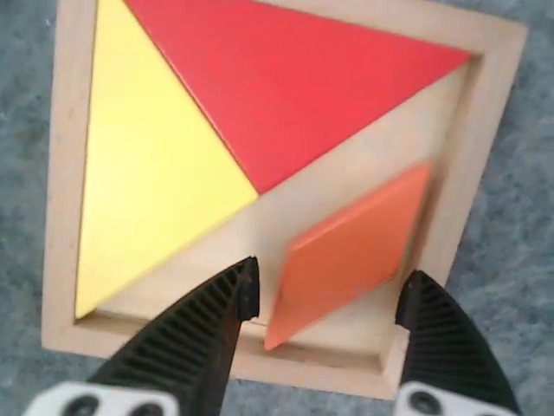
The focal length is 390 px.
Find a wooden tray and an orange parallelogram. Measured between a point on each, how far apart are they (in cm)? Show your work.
Wooden tray: at (491, 131), depth ≈ 11.6 cm
Orange parallelogram: at (350, 251), depth ≈ 12.1 cm
Gap in the image plane ≈ 5.5 cm
Depth gap = 12.1 − 11.6 = 0.5 cm
Distance = √(gap in the image plane² + depth gap²) = √(5.5² + 0.5²) = 5.5 cm
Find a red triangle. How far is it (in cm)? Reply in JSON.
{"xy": [285, 79], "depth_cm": 11.0}
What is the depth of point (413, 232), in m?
0.126
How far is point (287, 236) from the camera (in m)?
0.125
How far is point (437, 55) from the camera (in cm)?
10.9
